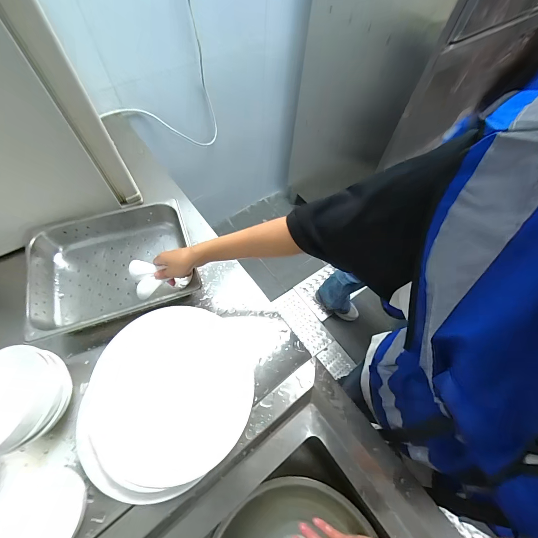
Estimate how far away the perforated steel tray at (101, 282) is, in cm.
58.3
